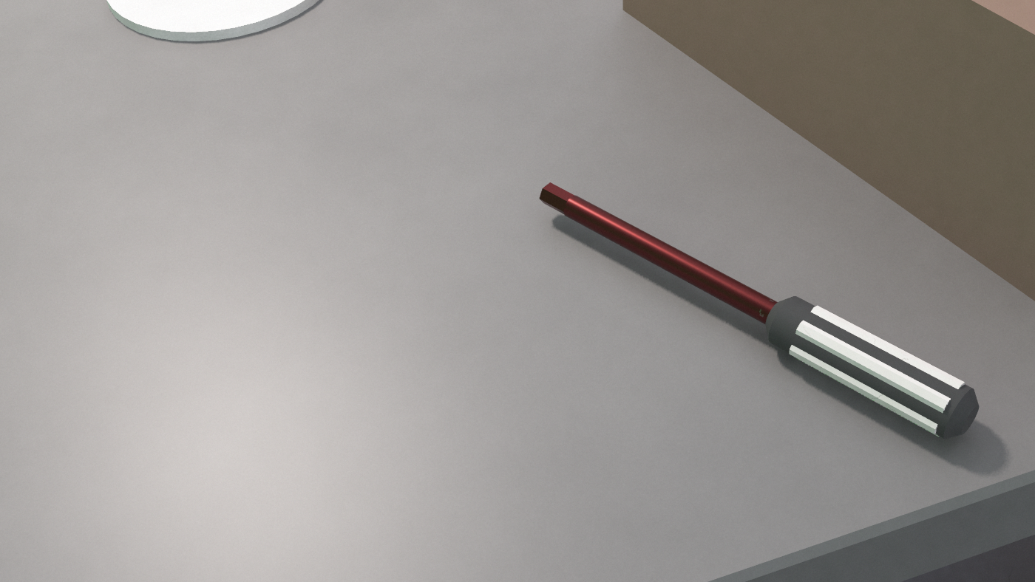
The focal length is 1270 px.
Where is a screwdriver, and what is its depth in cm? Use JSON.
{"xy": [803, 330], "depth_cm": 32.5}
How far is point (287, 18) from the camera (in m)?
0.468
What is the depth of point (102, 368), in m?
0.350
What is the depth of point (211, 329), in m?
0.358
